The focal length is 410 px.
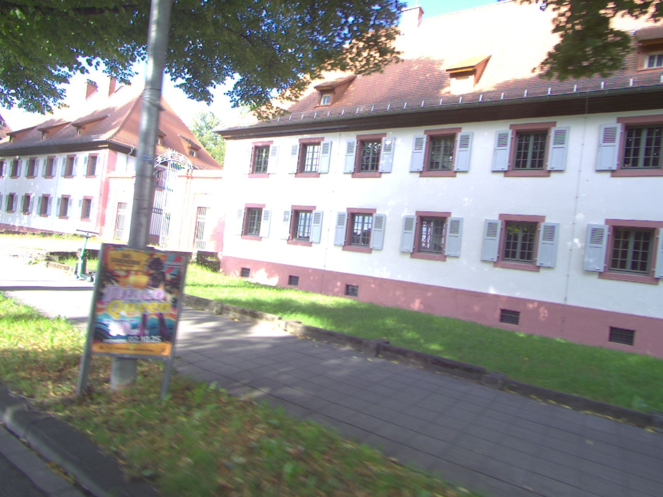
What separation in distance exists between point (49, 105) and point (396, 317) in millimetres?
12640

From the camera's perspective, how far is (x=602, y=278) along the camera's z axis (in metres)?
12.1

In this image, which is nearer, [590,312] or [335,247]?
[590,312]

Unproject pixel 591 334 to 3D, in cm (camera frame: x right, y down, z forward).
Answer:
(781, 250, 1200)

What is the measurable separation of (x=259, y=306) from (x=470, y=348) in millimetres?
4491

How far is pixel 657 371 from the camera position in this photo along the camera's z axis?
7.03 m

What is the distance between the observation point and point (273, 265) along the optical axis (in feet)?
63.0

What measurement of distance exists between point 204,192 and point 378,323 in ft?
54.7

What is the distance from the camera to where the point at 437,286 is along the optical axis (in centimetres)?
1478

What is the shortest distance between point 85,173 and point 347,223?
22288mm

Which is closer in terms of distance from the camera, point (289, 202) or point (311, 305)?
point (311, 305)

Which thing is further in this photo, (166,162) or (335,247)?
(166,162)

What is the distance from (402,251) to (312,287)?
4.44 metres

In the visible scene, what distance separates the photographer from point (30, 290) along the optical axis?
8089 mm

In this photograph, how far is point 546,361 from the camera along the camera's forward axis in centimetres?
708

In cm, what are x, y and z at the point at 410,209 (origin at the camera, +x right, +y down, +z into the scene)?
(305, -143, 1563)

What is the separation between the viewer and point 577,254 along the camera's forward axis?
40.9ft

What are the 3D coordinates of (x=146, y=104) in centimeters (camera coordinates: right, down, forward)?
(-156, -117, 354)

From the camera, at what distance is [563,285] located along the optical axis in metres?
12.6

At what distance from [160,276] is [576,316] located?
41.5 feet

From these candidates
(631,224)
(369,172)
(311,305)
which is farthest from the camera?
(369,172)

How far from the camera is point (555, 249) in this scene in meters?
12.8

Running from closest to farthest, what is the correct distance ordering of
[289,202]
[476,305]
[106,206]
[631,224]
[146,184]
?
[146,184] < [631,224] < [476,305] < [289,202] < [106,206]
